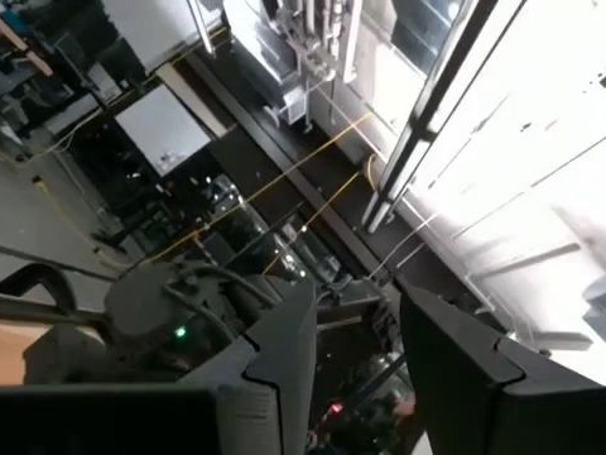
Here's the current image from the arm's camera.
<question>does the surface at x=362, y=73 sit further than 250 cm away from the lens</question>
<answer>yes</answer>
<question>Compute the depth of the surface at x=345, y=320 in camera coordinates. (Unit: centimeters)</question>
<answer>Close to 45 cm.</answer>
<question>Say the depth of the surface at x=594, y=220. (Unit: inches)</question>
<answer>It's 110 in away.</answer>
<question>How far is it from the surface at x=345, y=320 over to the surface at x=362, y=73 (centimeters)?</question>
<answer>That's roughly 385 cm.</answer>
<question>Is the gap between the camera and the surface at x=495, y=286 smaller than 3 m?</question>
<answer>no</answer>
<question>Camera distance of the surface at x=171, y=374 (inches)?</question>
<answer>Approximately 12 in.</answer>
